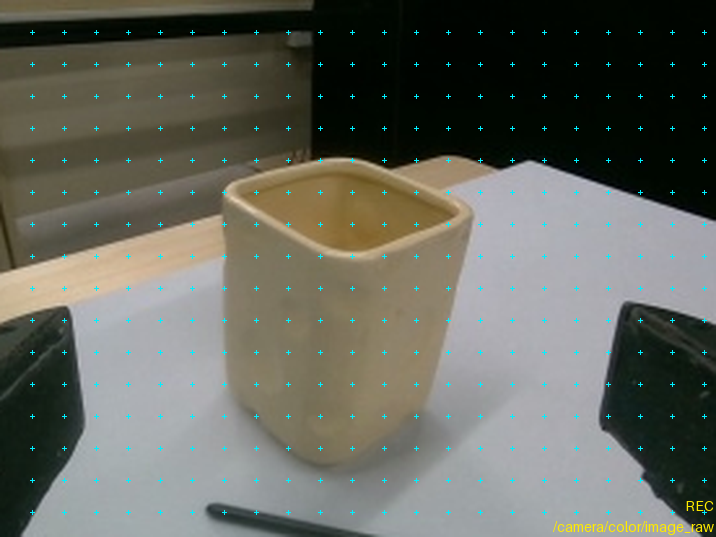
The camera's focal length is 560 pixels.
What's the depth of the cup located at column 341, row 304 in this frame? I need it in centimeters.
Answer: 19.6
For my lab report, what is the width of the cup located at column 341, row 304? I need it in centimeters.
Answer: 9.6
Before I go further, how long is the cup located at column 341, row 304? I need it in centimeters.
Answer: 13.8
